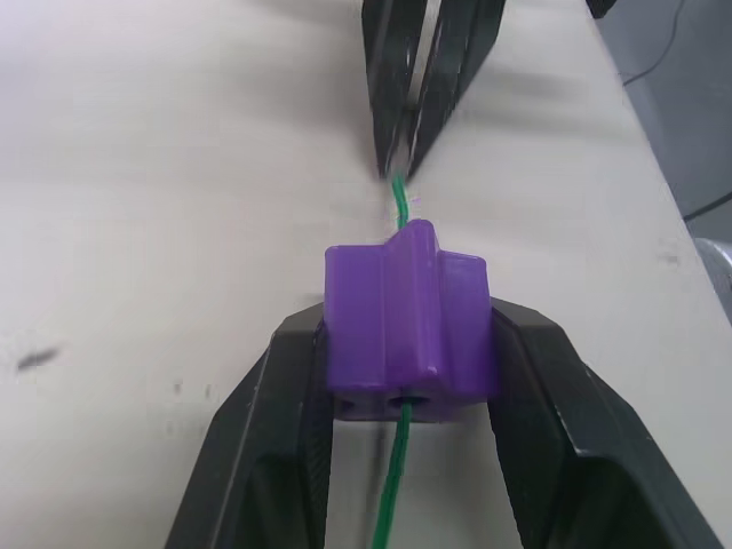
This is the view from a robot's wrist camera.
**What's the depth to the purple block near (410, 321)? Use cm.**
7.5

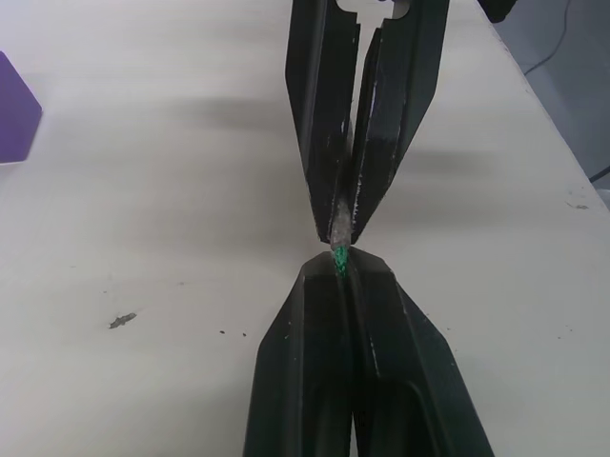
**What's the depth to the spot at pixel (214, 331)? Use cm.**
10.3

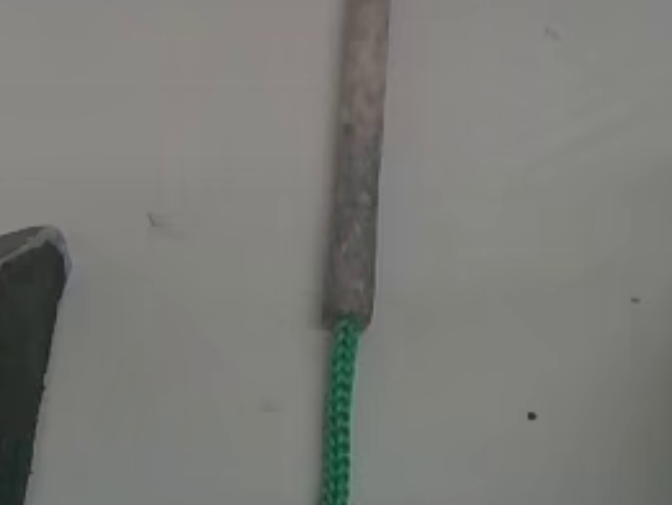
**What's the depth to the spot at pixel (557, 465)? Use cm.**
10.1

